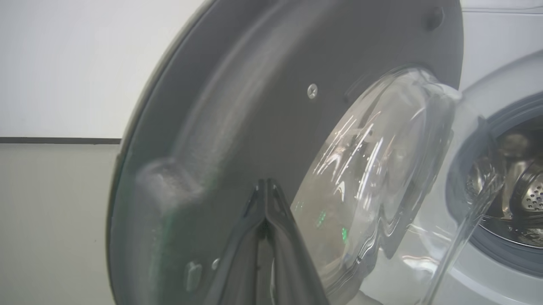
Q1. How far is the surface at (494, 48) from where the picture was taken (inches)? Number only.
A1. 10.9

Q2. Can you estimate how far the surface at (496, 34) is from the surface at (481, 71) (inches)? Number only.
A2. 2.1

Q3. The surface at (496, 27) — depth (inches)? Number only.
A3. 10.7

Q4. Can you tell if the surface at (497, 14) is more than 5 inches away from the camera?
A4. Yes

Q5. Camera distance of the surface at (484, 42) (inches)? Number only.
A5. 11.2

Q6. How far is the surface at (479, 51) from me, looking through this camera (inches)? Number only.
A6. 11.4

